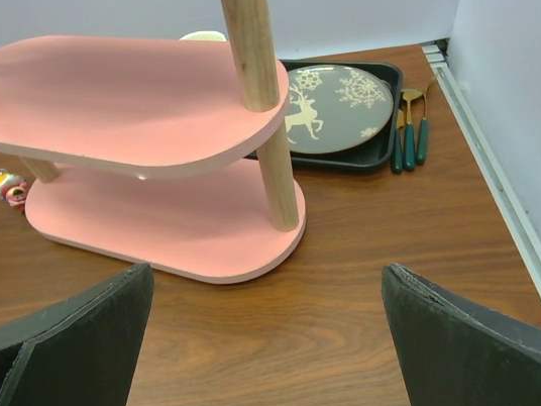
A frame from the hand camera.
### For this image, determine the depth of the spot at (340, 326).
Its depth is about 39.3 cm.

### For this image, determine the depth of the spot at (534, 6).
Its depth is about 47.2 cm.

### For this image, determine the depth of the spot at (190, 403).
Its depth is about 36.4 cm.

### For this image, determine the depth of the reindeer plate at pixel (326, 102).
Its depth is about 61.6 cm.

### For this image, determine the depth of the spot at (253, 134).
Its depth is about 30.3 cm.

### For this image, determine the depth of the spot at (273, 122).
Its depth is about 31.6 cm.

